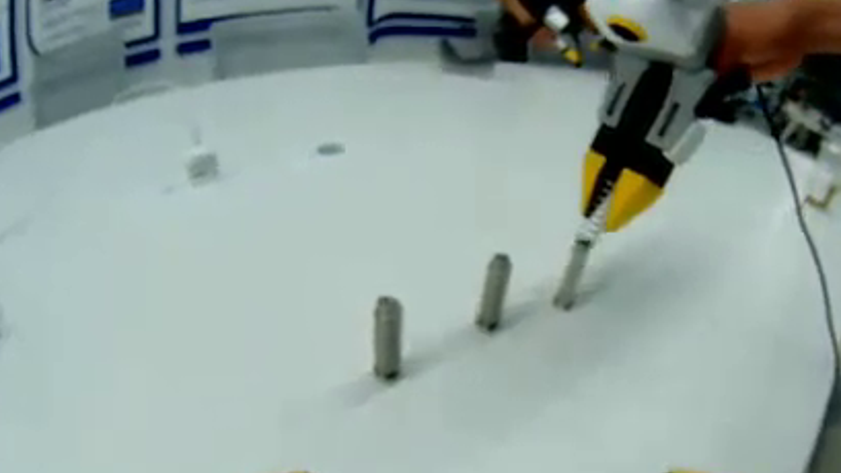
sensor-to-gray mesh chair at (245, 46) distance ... 32.4 inches
